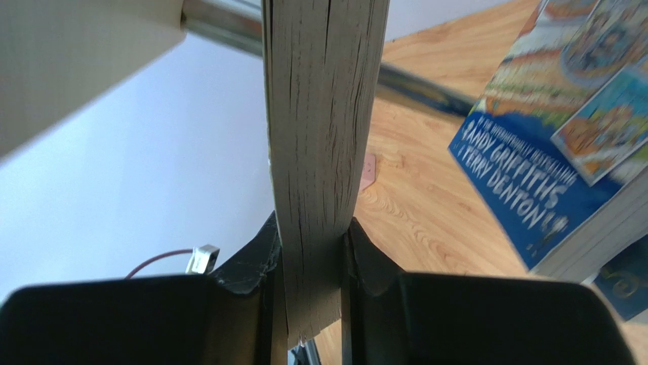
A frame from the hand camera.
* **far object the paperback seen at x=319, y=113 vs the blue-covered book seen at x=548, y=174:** The blue-covered book
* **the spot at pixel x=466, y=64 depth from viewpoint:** 47 cm
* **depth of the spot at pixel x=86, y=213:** 82 cm
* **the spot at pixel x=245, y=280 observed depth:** 7 cm
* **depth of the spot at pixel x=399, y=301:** 4 cm
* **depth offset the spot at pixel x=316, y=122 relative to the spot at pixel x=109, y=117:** -68 cm
